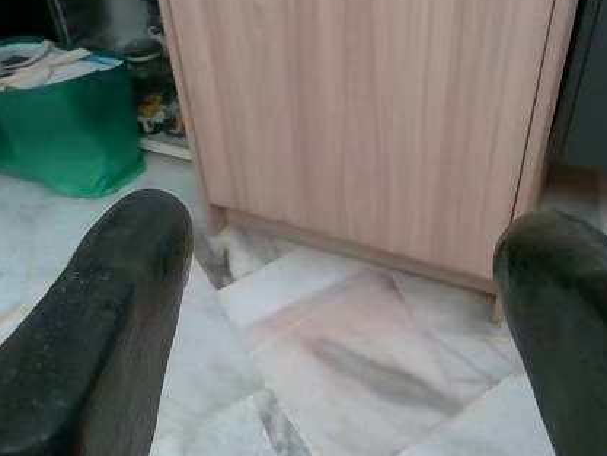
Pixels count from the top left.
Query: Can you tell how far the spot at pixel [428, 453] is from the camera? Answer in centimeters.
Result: 81.5 cm
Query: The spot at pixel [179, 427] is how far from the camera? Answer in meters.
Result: 0.866 m
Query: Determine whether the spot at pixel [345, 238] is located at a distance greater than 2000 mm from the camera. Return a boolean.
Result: false
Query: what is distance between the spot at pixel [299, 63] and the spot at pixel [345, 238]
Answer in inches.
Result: 12.5 in
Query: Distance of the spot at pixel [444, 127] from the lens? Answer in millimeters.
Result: 805 mm
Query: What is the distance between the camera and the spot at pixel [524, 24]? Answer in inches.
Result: 26.6 in
